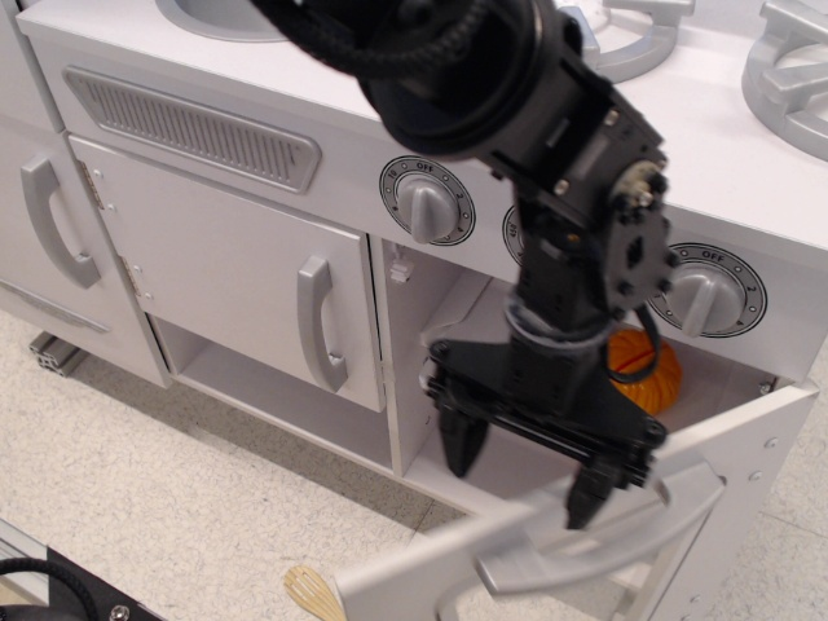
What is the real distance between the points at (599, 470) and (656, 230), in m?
0.108
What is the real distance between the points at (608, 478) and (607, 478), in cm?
0.1
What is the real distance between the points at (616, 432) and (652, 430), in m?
0.015
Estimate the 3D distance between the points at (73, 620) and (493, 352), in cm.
18.6
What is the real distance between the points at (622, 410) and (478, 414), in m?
0.063
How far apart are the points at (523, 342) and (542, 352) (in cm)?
0.8
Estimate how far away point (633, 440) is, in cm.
30.5
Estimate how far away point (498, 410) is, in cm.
33.7
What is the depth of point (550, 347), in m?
0.279
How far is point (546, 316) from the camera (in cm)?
28.2
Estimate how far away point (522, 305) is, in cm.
29.2
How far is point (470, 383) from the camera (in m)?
0.338
